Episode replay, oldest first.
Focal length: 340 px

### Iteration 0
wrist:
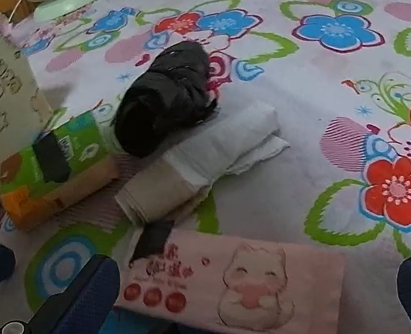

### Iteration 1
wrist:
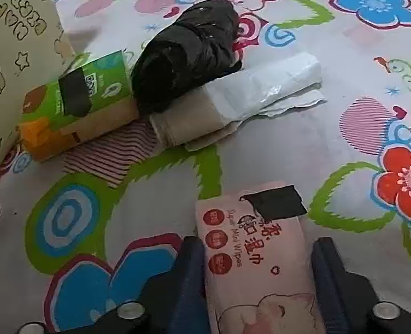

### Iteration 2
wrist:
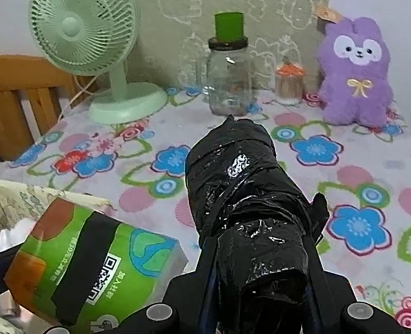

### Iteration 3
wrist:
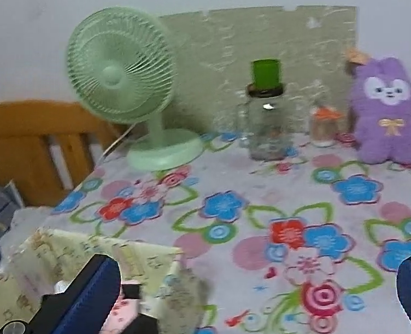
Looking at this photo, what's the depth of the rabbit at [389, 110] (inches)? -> 21.5 in
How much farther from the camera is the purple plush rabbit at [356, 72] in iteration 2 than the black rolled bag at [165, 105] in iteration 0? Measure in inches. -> 14.3 in
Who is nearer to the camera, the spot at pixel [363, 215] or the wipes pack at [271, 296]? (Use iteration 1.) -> The wipes pack at [271, 296]
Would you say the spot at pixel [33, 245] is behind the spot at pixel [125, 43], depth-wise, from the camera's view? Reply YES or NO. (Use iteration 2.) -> NO
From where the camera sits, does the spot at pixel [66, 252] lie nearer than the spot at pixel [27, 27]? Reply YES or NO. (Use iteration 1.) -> YES
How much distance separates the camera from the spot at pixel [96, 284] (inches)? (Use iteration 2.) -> 4.9 in
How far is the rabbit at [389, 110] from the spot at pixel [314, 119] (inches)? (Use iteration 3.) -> 5.9 in
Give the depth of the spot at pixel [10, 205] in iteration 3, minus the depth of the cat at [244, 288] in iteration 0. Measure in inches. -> 33.5 in
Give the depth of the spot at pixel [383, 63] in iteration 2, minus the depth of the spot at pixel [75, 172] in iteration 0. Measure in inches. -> 14.2 in
